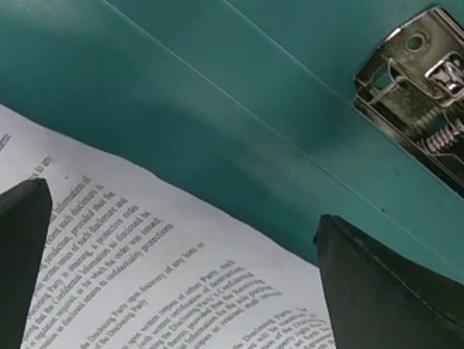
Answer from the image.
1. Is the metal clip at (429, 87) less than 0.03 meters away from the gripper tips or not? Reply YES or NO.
NO
